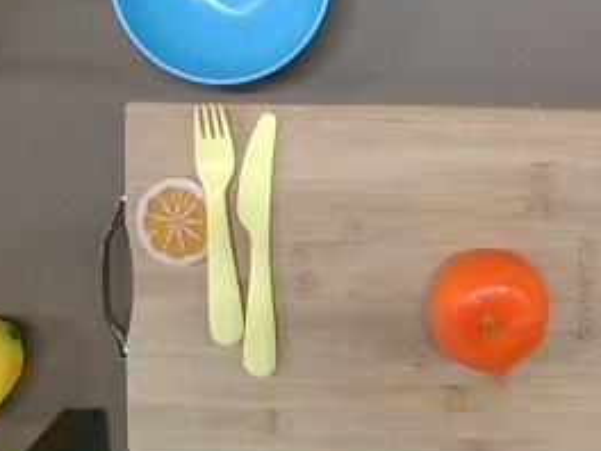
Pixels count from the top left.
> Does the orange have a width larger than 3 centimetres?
yes
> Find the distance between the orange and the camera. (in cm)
52.3 centimetres
